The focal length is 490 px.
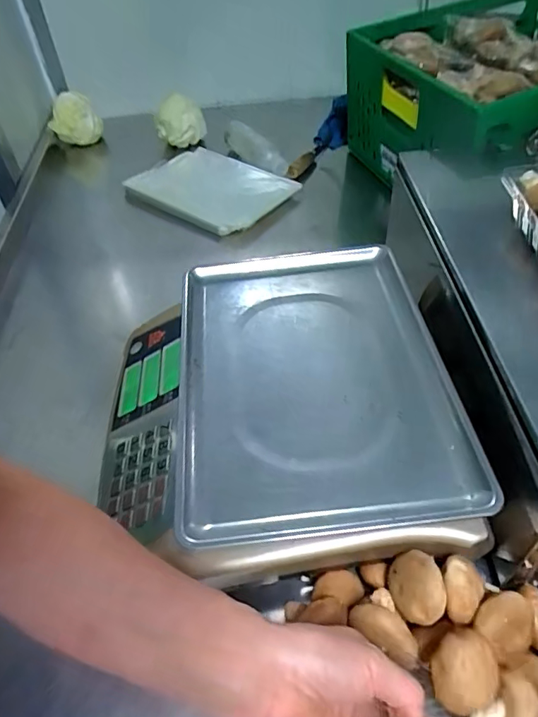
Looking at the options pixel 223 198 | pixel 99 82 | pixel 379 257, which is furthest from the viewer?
pixel 99 82

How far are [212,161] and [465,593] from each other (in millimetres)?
783

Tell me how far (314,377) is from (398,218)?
49.2 cm

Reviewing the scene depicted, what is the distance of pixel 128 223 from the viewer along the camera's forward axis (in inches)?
47.80

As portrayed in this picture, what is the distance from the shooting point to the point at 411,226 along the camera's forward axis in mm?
827

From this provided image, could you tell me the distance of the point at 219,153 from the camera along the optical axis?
35.50 inches

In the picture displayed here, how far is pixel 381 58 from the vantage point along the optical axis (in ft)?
2.202

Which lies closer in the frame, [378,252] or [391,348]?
[391,348]

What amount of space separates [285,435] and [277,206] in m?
0.458

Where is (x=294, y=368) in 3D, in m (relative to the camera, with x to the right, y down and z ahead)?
(0.025, 0.010, 0.474)

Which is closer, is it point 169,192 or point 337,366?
point 337,366

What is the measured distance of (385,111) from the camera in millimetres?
732

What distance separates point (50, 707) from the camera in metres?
0.386

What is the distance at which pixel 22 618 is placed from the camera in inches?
11.39

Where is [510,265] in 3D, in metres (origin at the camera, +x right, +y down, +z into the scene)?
(0.244, -0.094, 0.499)

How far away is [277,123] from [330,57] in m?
0.148

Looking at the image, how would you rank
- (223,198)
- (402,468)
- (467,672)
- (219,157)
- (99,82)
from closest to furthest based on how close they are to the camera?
(467,672)
(402,468)
(223,198)
(219,157)
(99,82)

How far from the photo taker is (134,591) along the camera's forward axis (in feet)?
0.966

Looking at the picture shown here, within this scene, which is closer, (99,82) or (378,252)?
(378,252)

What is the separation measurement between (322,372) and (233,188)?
46.1cm

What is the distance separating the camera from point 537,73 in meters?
0.701

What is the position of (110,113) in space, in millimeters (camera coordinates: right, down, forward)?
(-325, -503, 1013)

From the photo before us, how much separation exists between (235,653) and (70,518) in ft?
0.433
